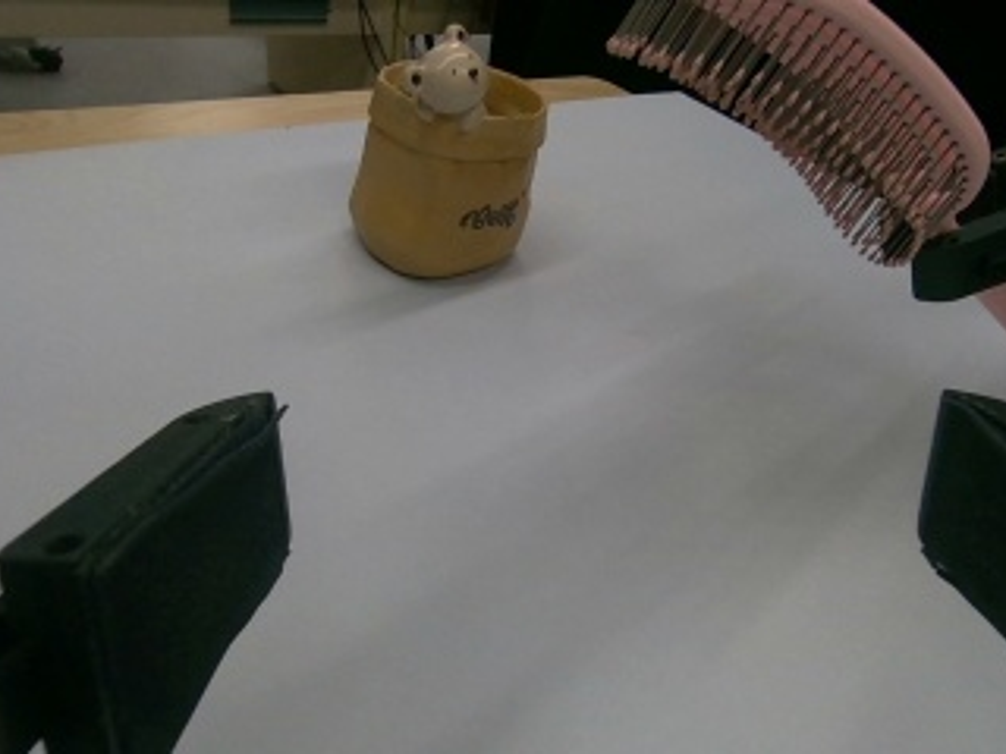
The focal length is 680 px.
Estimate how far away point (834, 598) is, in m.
0.229
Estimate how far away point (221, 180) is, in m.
0.347
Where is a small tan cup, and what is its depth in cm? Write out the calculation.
Location: (441, 196)
Edge pixels: (363, 154), (529, 188)
Size in the image = √((529 − 363)² + (188 − 154)²) = 169 px
True size ≈ 7.5 cm
Distance from the camera = focal length × true size / size in the image = 680 × 7.5 / 169 = 30.2 cm
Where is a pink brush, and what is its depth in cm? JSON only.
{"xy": [806, 67], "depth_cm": 17.8}
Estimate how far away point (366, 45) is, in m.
1.497
